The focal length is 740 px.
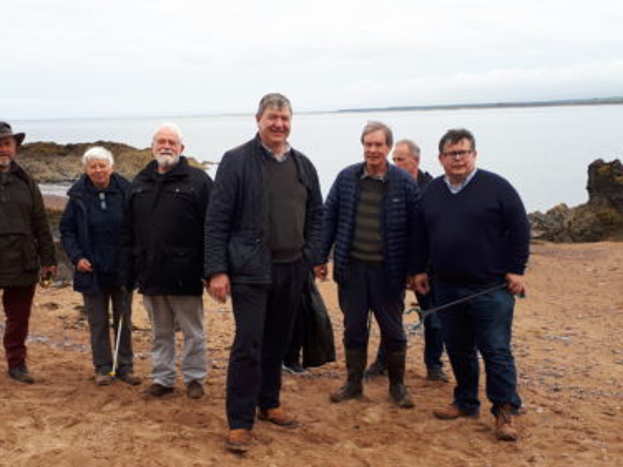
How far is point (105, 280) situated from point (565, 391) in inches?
156

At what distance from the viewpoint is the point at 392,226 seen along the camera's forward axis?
507cm

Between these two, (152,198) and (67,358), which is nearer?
(152,198)

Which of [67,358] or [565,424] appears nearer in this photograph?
[565,424]

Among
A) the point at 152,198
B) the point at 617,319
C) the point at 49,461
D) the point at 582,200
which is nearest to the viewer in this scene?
the point at 49,461

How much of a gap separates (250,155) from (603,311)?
8.18 metres

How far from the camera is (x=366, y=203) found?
5148 millimetres

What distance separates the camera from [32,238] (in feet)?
17.8

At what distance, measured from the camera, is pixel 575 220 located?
21.7 meters

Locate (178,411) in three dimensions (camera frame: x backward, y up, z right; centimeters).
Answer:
(-505, -121, -90)

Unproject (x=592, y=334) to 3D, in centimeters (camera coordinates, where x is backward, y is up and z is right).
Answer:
(-930, -125, 345)

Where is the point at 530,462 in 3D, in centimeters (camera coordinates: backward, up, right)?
(-454, -138, 132)

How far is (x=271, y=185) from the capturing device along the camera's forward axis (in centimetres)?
440

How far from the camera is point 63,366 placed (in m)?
6.20

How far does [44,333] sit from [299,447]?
13.3 feet

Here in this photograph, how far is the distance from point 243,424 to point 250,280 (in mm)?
891

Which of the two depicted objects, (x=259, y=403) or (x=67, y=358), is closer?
(x=259, y=403)

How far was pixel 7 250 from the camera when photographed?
5212 mm

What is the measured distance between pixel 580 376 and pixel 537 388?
92 centimetres

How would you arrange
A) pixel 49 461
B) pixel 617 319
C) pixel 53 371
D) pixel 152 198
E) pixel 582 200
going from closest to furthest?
1. pixel 49 461
2. pixel 152 198
3. pixel 53 371
4. pixel 617 319
5. pixel 582 200

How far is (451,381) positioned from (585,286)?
7406mm

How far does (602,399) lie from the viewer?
20.6 ft

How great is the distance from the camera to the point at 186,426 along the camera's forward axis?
478 cm
